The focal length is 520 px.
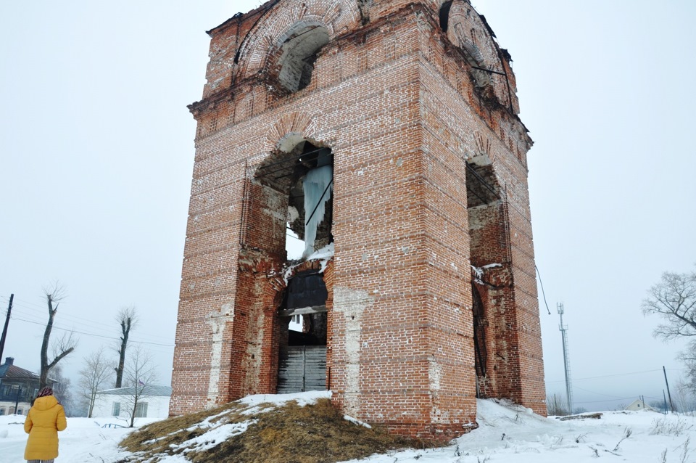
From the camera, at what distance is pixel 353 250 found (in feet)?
34.9

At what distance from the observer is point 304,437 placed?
8305 millimetres

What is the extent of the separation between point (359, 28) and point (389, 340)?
719cm

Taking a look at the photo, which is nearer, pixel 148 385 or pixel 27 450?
pixel 27 450

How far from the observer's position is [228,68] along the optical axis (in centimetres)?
1529

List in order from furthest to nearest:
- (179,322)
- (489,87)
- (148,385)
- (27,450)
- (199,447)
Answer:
(148,385) > (489,87) > (179,322) > (199,447) > (27,450)

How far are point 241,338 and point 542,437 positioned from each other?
697 cm

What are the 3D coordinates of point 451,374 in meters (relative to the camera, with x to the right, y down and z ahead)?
(1.93, 2.65, 9.70)

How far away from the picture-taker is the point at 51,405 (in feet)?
22.4

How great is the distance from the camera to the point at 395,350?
31.1 feet

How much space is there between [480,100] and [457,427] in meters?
8.66

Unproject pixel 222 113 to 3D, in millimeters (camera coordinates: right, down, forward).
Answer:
(-3522, -3318, 14664)

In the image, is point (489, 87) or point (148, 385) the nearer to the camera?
point (489, 87)

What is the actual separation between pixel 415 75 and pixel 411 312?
4.93 metres

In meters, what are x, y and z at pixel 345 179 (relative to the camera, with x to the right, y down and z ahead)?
(-0.05, -1.11, 11.20)

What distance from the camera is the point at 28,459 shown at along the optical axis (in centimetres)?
673

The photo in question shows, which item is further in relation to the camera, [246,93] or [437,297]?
[246,93]

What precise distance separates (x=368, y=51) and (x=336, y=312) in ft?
19.5

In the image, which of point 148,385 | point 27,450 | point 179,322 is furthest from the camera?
point 148,385

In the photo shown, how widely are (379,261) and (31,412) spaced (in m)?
6.10

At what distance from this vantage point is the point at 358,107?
11602mm

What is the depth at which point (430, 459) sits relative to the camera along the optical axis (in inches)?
290

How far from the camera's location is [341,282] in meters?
10.5
